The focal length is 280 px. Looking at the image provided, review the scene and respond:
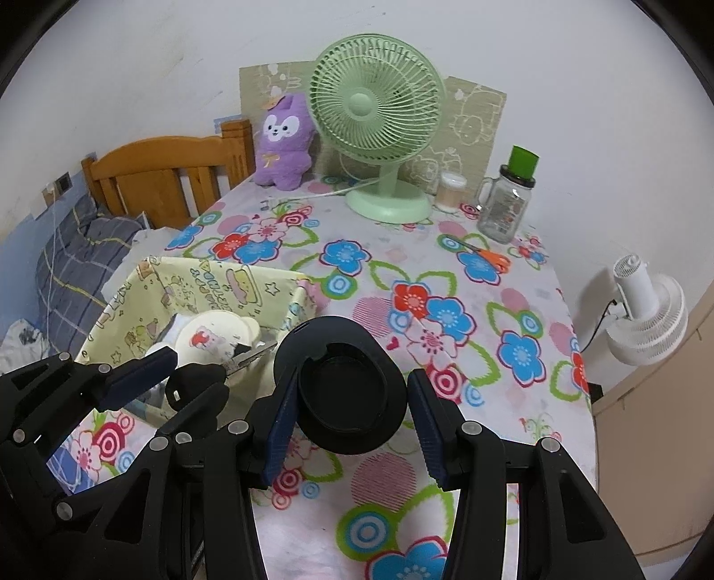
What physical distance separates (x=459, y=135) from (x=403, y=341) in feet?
1.50

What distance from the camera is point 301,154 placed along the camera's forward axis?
0.50 m

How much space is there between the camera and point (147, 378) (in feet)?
0.36

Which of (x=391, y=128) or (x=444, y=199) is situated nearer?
(x=391, y=128)

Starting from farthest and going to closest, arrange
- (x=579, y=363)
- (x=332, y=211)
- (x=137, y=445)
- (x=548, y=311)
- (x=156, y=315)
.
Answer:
(x=332, y=211) > (x=548, y=311) > (x=579, y=363) > (x=156, y=315) > (x=137, y=445)

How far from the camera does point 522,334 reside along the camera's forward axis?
0.33 metres

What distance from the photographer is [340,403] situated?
11.2 cm

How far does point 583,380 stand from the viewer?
0.910 feet

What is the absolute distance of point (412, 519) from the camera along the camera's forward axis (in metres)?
0.18

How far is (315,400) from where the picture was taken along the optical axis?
0.370 feet

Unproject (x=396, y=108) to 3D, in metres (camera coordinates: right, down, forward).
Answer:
(0.054, -0.260, 0.291)

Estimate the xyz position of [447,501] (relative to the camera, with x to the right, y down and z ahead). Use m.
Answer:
(0.083, 0.176, 0.192)

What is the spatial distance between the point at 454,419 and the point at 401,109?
362mm

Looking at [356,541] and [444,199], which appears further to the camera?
[444,199]

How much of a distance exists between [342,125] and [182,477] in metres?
0.42

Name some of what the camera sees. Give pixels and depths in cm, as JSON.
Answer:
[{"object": "box", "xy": [201, 285], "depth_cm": 24.8}, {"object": "key", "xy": [192, 384], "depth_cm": 12.8}, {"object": "wooden headboard", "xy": [169, 174], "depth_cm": 63.8}, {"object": "green lid", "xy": [524, 161], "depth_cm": 35.2}, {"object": "small white tub", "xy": [450, 189], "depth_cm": 48.7}, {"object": "floral tablecloth", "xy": [446, 312], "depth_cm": 34.2}]

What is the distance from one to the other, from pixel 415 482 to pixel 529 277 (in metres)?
0.38

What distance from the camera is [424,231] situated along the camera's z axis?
0.46 metres
